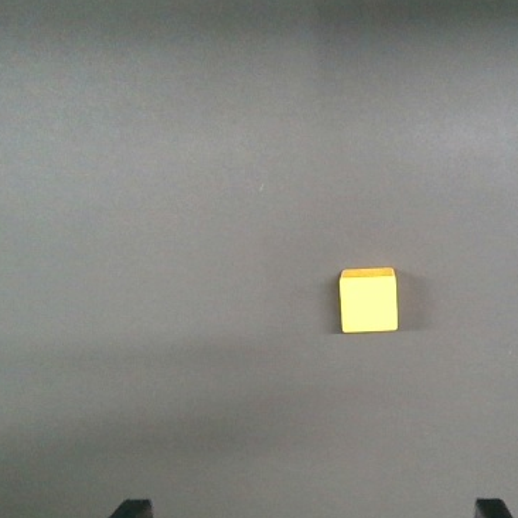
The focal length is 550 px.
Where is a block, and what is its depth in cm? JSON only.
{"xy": [367, 299], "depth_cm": 48.8}
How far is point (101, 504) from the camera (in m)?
0.61
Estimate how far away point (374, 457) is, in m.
0.58
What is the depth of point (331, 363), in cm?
56.0
